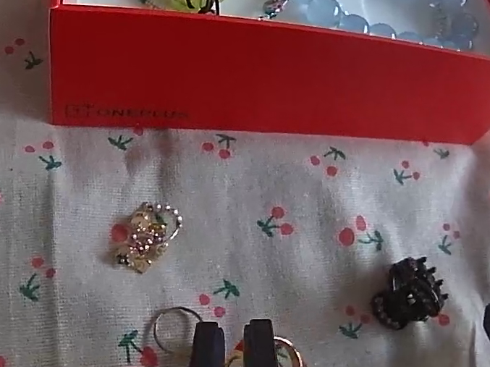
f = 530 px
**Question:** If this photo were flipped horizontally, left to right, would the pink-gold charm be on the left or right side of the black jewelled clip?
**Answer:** Right

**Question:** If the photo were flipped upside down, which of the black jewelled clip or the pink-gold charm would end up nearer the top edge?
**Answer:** The black jewelled clip

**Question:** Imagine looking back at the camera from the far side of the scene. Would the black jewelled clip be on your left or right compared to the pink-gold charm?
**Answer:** Left

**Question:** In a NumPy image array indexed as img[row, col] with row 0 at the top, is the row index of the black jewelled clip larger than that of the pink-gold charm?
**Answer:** Yes

